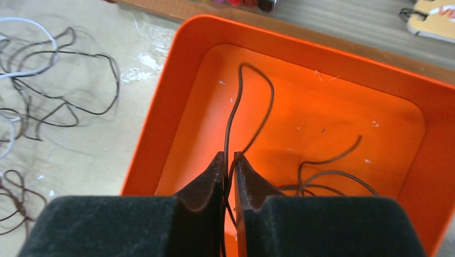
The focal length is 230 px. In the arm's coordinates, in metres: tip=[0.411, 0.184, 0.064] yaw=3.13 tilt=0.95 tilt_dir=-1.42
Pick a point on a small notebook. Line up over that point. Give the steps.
Small notebook: pixel (432, 19)
Spot straight below the gripper: (242, 152)
Error right in the picture ≈ 0.125 m
Error up in the picture ≈ 0.086 m
Picture right, in the arm's axes = (cos(yaw), sin(yaw)) = (cos(3.13), sin(3.13)) = (-1.000, 0.012)
Picture up, in the arm's axes = (-sin(yaw), cos(yaw)) = (-0.012, -1.000)
Move = error right × picture right + error up × picture up = 0.125 × (-1.000, 0.012) + 0.086 × (-0.012, -1.000) = (-0.126, -0.084) m
Target = tip + move = (0.411, 0.184) + (-0.126, -0.084) = (0.285, 0.100) m
Length of the move = √((-0.126)² + (-0.084)²) = 0.151 m
Already lined up (within 0.02 m)? 0.151 ≥ 0.02, so no
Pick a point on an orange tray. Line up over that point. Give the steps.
Orange tray: pixel (346, 96)
Spot straight below the gripper: (242, 152)
Error right in the picture ≈ 0.082 m
Error up in the picture ≈ 0.044 m
Picture right, in the arm's axes = (cos(yaw), sin(yaw)) = (cos(3.13), sin(3.13)) = (-1.000, 0.012)
Picture up, in the arm's axes = (-sin(yaw), cos(yaw)) = (-0.012, -1.000)
Move = error right × picture right + error up × picture up = 0.082 × (-1.000, 0.012) + 0.044 × (-0.012, -1.000) = (-0.083, -0.043) m
Target = tip + move = (0.411, 0.184) + (-0.083, -0.043) = (0.328, 0.141) m
Length of the move = √((-0.083)² + (-0.043)²) = 0.093 m
Already lined up (within 0.02 m)? 0.093 ≥ 0.02, so no
